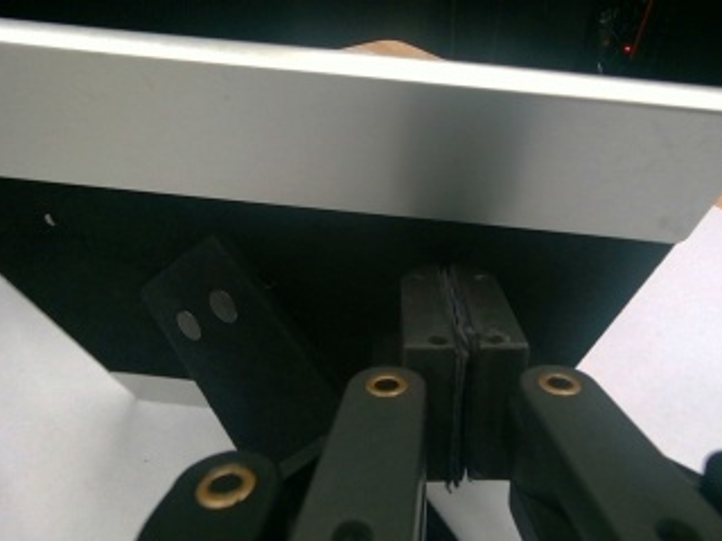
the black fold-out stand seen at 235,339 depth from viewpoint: 11.1 cm.
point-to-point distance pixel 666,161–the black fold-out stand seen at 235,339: 9.6 cm.
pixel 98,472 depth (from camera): 18.5 cm.
